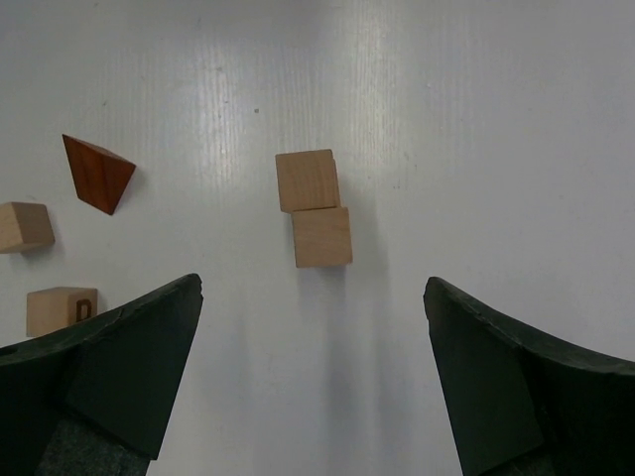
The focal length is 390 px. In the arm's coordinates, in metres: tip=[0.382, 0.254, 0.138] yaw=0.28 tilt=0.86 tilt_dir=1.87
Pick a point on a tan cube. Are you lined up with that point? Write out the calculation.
Tan cube: at (56, 307)
Where the gripper would land if lowered straight down: (319, 269)
Offset right in the picture ≈ -0.176 m
Offset up in the picture ≈ -0.030 m
Picture right, in the arm's axes = (cos(yaw), sin(yaw)) = (cos(0.28), sin(0.28)) = (0.961, 0.276)
Picture up, in the arm's axes = (-sin(yaw), cos(yaw)) = (-0.276, 0.961)
Move = offset right × picture right + offset up × picture up = -0.176 × (0.961, 0.276) + (-0.030) × (-0.276, 0.961) = (-0.161, -0.077) m
New position = tip + move = (0.382, 0.254) + (-0.161, -0.077) = (0.221, 0.177) m
Distance to move = √((-0.161)² + (-0.077)²) = 0.178 m
Lined up (within 0.02 m)? 0.178 ≥ 0.02, so no
